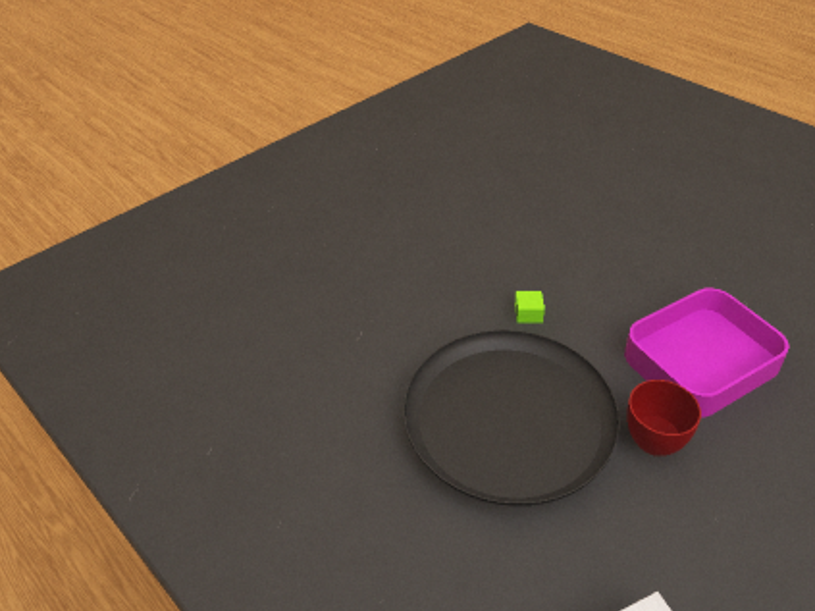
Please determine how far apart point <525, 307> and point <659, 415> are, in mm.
176 mm
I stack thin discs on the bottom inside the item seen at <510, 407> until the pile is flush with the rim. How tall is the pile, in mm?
15 mm
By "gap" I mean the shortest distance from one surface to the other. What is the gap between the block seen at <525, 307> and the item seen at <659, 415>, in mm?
144 mm
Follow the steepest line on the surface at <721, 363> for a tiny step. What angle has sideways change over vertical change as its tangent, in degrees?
90 deg
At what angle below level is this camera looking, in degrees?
44 deg
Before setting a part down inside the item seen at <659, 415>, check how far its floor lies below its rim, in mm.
41 mm
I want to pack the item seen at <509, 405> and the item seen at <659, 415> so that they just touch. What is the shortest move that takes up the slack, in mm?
7 mm
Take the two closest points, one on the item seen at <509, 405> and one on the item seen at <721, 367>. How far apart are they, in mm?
45 mm
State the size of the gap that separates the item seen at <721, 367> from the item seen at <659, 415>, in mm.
13 mm
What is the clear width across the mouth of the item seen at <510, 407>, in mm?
197 mm
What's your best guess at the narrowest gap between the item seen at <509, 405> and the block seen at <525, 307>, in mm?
30 mm
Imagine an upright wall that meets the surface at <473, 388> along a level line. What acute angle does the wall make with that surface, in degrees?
90 deg
